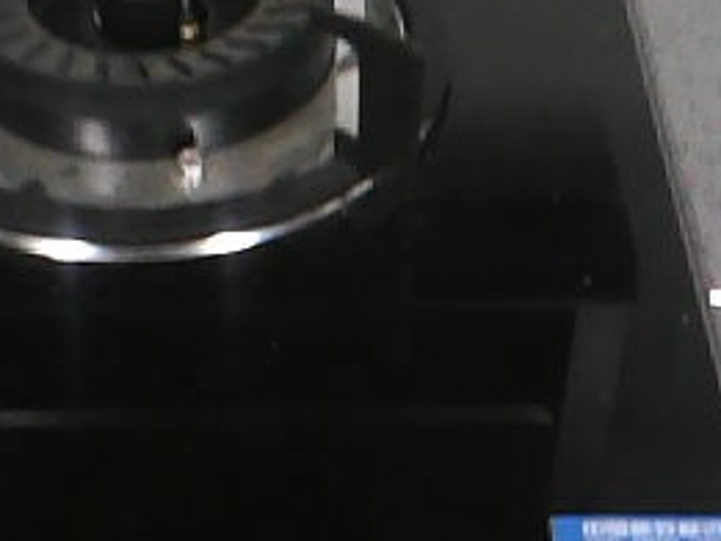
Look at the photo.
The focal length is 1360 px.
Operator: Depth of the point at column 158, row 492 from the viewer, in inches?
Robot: 12.1 inches
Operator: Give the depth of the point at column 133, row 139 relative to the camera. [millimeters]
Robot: 368 millimeters
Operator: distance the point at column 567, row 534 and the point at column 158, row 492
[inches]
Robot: 3.6 inches
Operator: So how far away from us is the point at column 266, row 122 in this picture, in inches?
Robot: 14.9 inches
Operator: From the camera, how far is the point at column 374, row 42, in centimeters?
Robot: 37.0 centimeters
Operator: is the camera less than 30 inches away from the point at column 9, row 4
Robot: yes
